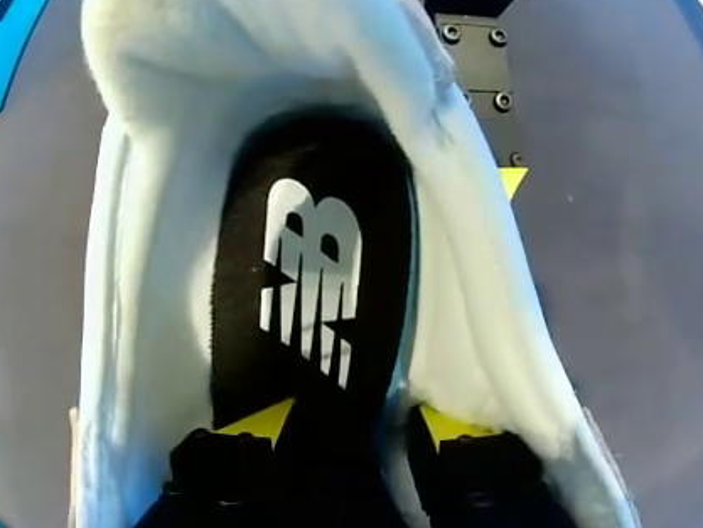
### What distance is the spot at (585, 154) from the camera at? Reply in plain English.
Close to 13.4 cm.

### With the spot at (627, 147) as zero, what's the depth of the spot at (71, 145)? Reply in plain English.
My estimate is 2.4 cm.

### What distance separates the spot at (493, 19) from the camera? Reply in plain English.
That's 7.9 cm.

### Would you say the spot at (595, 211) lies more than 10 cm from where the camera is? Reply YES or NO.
YES

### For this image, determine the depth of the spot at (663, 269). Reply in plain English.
The camera is 12.6 cm from the spot at (663, 269).

